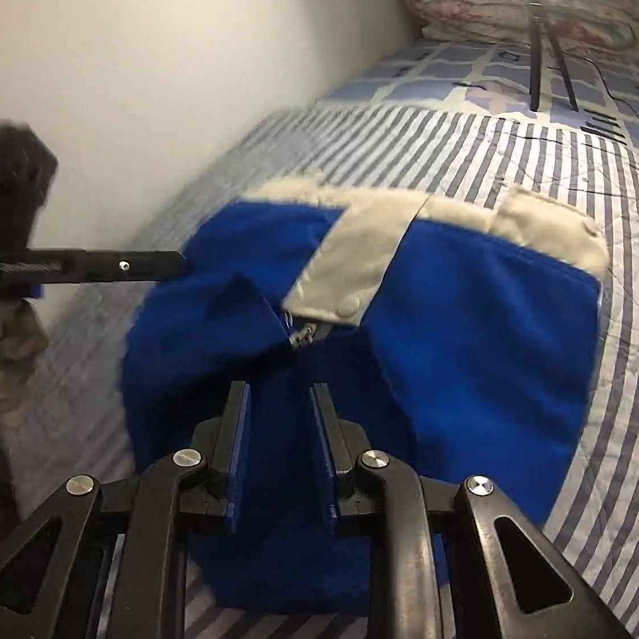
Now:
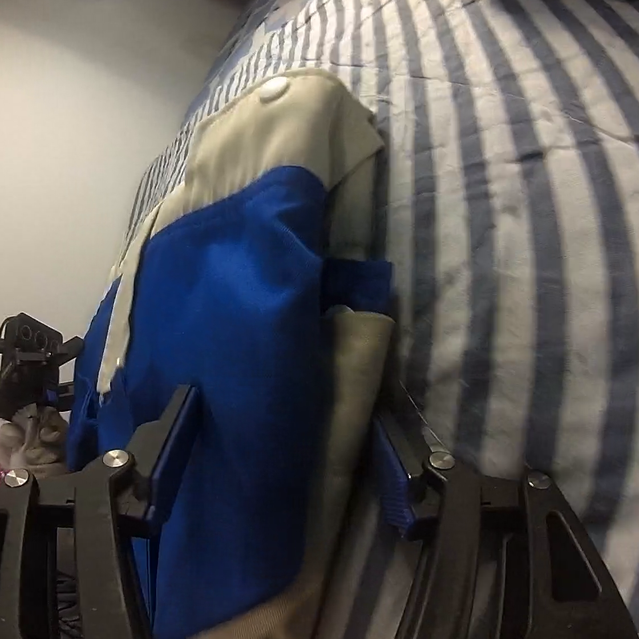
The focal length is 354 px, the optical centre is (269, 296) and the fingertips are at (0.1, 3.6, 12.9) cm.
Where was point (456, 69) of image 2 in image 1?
[628, 284]
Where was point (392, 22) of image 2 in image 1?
[600, 214]
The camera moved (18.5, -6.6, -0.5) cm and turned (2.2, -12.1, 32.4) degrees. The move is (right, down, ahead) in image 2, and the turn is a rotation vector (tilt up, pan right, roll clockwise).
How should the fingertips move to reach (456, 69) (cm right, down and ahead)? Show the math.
In image 1: (628, 284)
Lens distortion: too large to triangulate
Depth by eye ≈ 11.7 cm
Right of the camera ≈ 8.3 cm
Down from the camera ≈ -10.1 cm
From the fingertips = (right, down, depth) - fingertips = (8.3, -10.1, 11.7) - (0.1, 3.6, 12.9) = (8.2, -13.7, -1.2) cm
Would closing now pinch that exact spot? no
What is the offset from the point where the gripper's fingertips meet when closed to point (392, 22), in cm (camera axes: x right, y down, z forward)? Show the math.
In image 1: (600, 214)
Lens distortion: too large to triangulate
Depth by eye ≈ 16.2 cm
Right of the camera ≈ 7.7 cm
Down from the camera ≈ -17.3 cm
From the fingertips = (right, down, depth) - fingertips = (7.7, -17.3, 16.2) - (0.1, 3.6, 12.9) = (7.6, -20.9, 3.3) cm
Would closing now pinch that exact spot? no
